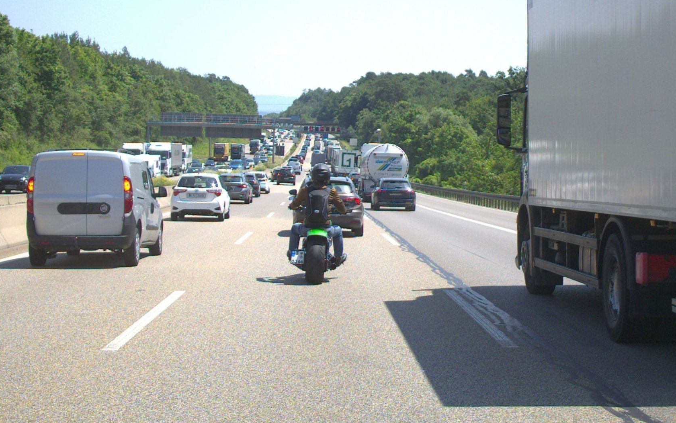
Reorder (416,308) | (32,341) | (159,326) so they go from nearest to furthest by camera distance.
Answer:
(32,341) → (159,326) → (416,308)

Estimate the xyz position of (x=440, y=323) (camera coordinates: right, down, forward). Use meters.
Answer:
(1.07, 1.16, 14.42)

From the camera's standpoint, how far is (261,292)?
17875 mm

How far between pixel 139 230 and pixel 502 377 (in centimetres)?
1190

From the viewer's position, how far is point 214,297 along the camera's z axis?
56.2ft

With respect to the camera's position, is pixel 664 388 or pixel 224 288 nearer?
pixel 664 388

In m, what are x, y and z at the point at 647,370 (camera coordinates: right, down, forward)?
(2.47, 1.26, 11.00)

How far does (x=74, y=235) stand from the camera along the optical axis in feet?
70.5

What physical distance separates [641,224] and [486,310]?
4.08 meters

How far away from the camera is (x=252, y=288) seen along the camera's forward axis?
1847 cm

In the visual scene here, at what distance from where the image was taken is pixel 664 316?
447 inches

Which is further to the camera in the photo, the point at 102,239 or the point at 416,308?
the point at 102,239

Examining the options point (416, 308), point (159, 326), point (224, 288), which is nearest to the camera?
point (159, 326)

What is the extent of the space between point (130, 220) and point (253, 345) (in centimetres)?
939

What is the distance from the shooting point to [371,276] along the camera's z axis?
20.9m

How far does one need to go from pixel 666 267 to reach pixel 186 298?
7573mm

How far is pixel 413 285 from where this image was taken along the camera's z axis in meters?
19.2

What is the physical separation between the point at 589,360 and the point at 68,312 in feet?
20.5

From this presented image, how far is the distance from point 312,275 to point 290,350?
6.16 metres

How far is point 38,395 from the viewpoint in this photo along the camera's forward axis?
9.58m

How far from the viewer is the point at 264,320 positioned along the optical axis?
47.5 ft

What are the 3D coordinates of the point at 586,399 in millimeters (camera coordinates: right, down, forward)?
(1725, 1295, 9568)

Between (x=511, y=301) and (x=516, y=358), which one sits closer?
(x=516, y=358)
